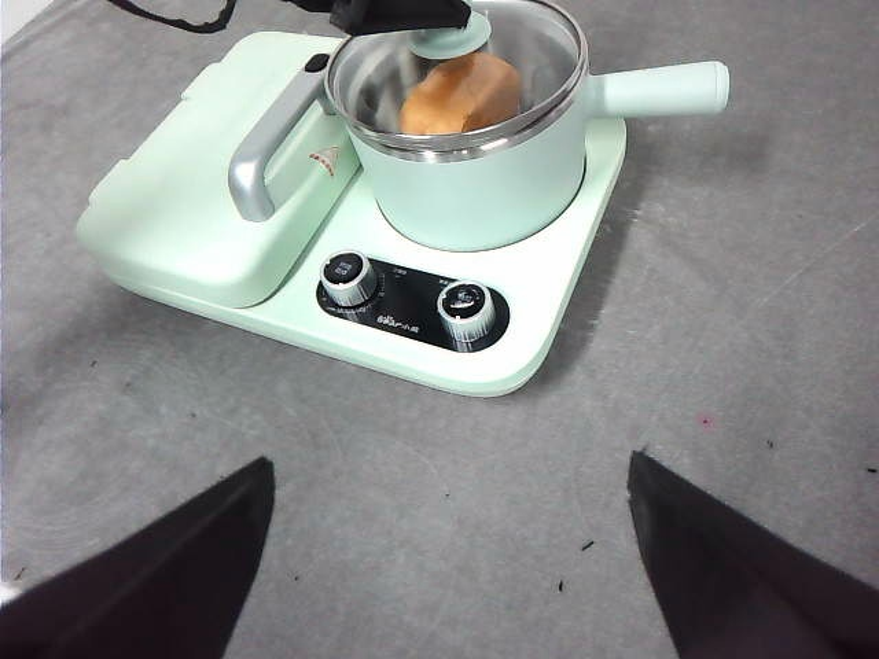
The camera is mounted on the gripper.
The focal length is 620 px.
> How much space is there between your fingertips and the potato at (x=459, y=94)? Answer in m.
0.302
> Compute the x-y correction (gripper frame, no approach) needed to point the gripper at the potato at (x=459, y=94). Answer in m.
right: 0.005, up: 0.068
